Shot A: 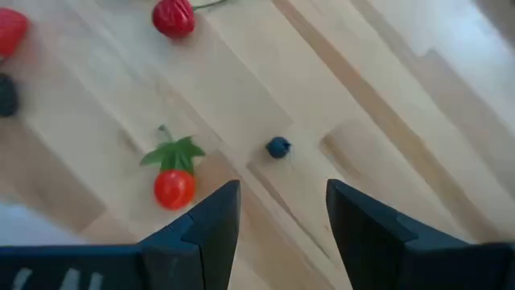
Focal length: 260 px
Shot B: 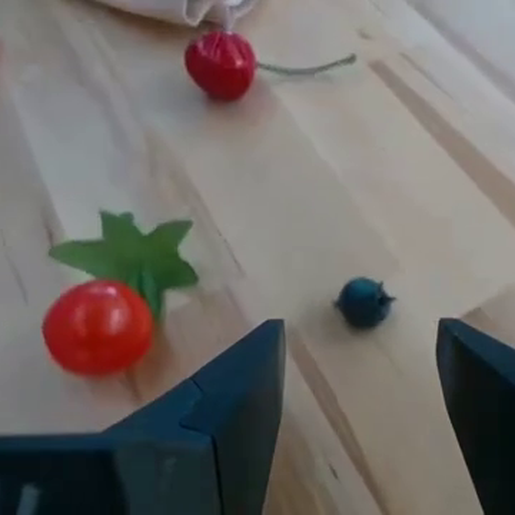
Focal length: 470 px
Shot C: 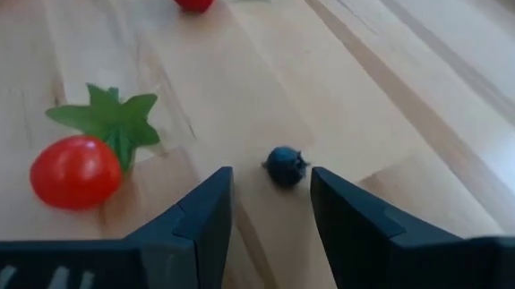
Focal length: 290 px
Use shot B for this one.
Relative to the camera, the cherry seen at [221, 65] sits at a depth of 16.8 cm.
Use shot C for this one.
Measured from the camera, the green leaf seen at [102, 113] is 11.4 cm away.
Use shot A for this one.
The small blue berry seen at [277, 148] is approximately 1.5 cm in width.
